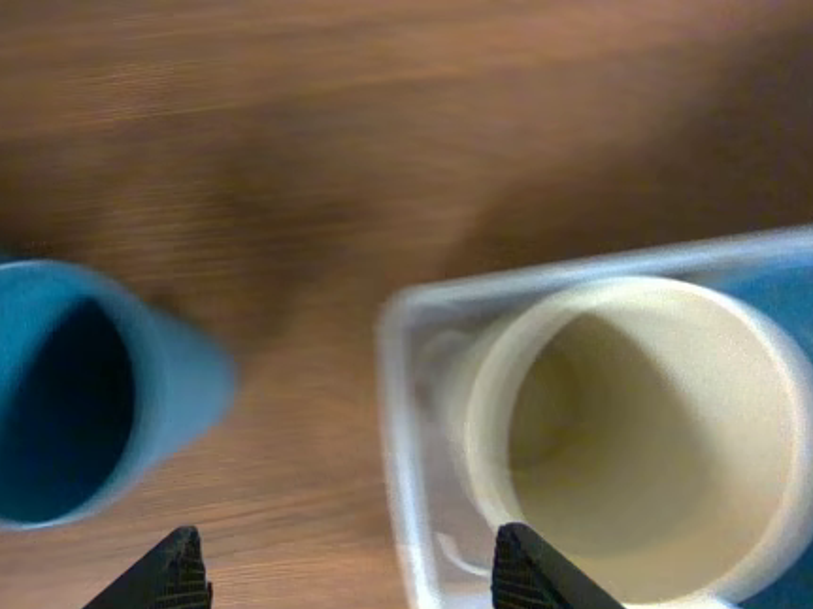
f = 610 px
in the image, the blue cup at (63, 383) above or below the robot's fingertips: above
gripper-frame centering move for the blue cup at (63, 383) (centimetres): left by 15.1, then down by 8.6
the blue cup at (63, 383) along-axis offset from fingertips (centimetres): 20.1
